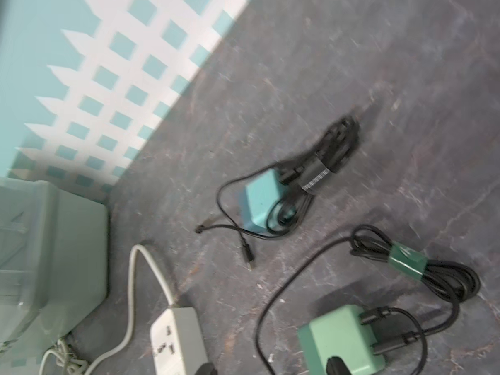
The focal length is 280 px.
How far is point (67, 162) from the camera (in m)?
0.56
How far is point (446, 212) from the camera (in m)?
0.18
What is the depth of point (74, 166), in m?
0.57
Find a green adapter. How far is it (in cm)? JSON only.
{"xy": [335, 335], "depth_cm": 18.5}
